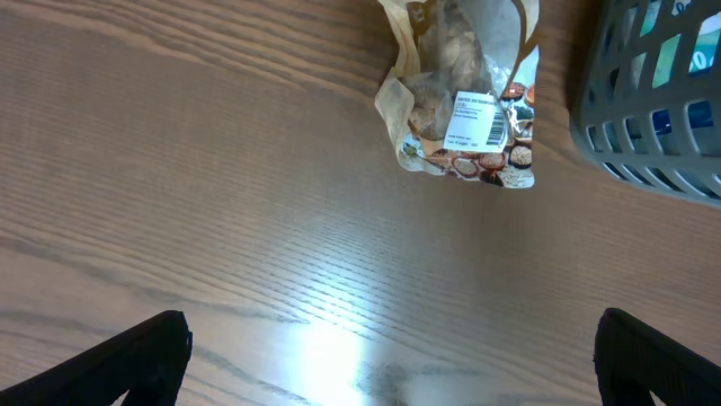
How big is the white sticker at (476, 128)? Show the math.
Physical span ≈ 3.9 cm
Edges: (473, 151), (481, 94)
Span in the image = √((481 - 473)² + (151 - 94)²) = 58 px
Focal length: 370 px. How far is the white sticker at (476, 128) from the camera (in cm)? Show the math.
Depth = focal length × physical span / span in the image = 370 × 3.9 / 58 = 24.9 cm
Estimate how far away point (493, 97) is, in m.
0.253
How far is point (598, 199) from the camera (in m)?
0.283
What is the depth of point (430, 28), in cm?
24.2
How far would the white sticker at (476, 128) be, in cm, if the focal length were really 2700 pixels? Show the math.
Depth = focal length × physical span / span in the image = 2700 × 3.9 / 58 = 181.6 cm
